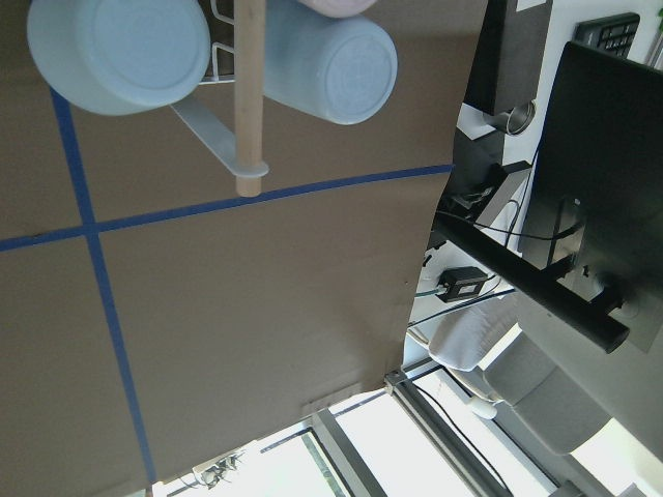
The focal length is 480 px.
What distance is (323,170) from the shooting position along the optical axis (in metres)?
0.49

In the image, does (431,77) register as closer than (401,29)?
No

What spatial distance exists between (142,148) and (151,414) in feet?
1.08

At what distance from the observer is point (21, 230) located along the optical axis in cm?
37.2

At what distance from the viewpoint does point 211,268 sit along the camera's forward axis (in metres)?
0.49

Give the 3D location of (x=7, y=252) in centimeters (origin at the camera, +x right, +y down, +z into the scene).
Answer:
(-25.5, 0.4, 37.5)

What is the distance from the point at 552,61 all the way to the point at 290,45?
62.5cm

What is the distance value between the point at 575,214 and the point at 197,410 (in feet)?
1.75

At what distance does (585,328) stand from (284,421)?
1.407 feet

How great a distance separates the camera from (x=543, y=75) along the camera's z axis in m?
0.74

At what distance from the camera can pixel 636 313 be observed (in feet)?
1.89

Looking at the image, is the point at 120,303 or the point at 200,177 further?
the point at 120,303

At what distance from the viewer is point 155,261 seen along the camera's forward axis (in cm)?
44.9

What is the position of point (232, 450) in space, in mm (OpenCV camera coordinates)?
(-142, 290, 680)

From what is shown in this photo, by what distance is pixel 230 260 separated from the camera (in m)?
0.49

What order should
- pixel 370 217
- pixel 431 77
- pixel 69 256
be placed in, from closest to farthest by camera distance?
pixel 69 256 < pixel 431 77 < pixel 370 217

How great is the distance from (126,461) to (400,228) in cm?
43.9

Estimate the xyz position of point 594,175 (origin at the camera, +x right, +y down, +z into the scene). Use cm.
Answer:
(30.4, -8.3, 55.6)

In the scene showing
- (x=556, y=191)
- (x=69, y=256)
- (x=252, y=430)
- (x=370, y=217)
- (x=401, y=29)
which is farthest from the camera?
(x=252, y=430)

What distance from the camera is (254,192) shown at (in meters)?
0.25

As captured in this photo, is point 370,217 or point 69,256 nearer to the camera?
point 69,256

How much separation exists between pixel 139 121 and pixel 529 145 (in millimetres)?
668

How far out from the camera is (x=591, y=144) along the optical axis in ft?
1.78
